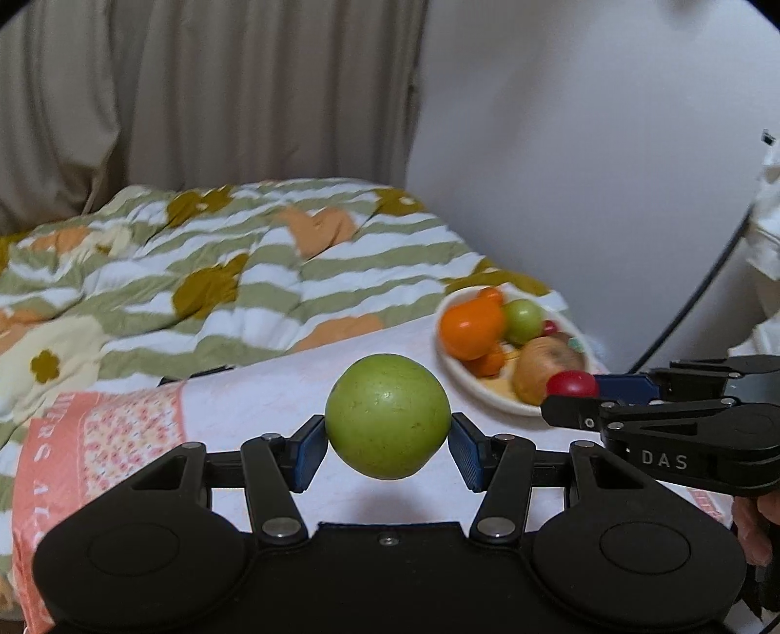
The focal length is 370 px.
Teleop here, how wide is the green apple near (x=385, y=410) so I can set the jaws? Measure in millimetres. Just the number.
47
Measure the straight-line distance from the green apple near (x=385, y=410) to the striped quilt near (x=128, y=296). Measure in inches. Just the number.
29.5
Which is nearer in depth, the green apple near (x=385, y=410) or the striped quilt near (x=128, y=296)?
green apple
